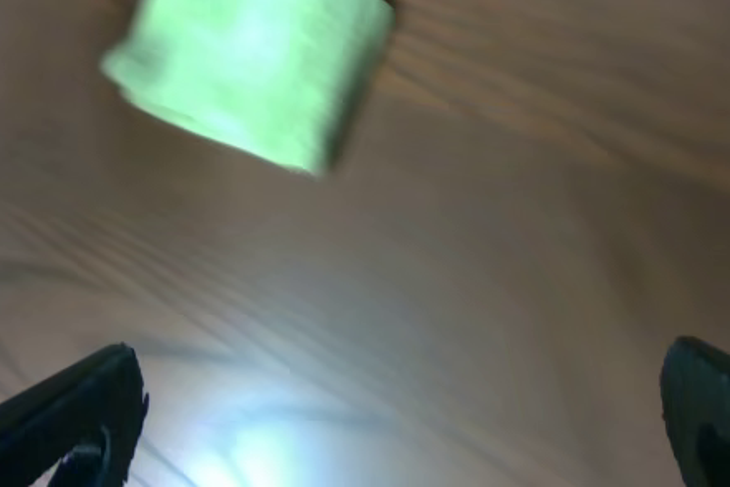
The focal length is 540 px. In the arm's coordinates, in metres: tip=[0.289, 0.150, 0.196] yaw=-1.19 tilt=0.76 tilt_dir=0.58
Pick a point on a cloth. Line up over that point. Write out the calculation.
Cloth: at (242, 62)
Where the gripper would land: (462, 367)
Offset right in the picture: about -0.127 m
Offset up in the picture: about 0.179 m
Picture right, in the arm's axes = (cos(yaw), sin(yaw)) = (cos(-1.19), sin(-1.19)) = (0.372, -0.928)
Picture up, in the arm's axes = (-sin(yaw), cos(yaw)) = (0.928, 0.372)
Move = offset right * picture right + offset up * picture up = -0.127 * (0.372, -0.928) + 0.179 * (0.928, 0.372) = (0.119, 0.184) m
Goal = tip + move = (0.289, 0.150) + (0.119, 0.184) = (0.408, 0.334) m
Length of the move = sqrt(0.119^2 + 0.184^2) = 0.219 m
Lined up already (within 0.02 m)? 0.219 >= 0.02, so no
